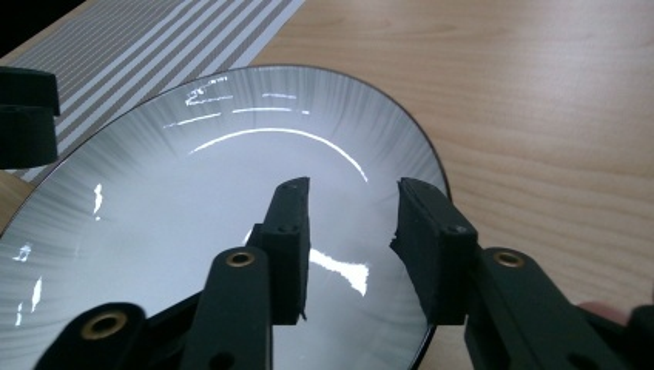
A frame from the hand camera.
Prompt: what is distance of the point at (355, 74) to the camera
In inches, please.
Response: about 9.3 in

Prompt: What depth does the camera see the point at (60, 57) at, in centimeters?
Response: about 34.7 cm

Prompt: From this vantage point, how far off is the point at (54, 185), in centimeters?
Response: about 15.4 cm

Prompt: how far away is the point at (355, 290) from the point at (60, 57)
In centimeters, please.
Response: about 39.9 cm

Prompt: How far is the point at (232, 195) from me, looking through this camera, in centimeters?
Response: about 17.0 cm

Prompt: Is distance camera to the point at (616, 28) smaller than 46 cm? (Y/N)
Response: Y

